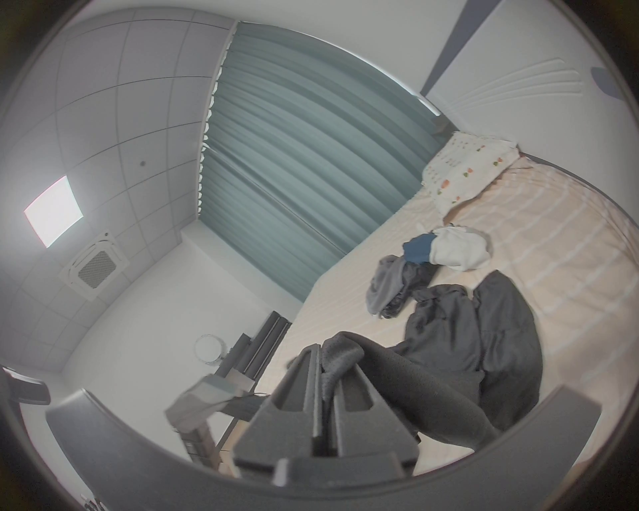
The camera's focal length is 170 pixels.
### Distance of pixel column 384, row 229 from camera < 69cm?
no

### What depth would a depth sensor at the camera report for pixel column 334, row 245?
I'd estimate 217cm.

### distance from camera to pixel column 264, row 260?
Close to 299cm.

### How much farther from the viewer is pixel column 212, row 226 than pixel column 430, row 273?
Close to 250cm.

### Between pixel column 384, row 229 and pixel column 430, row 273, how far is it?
82cm or so.

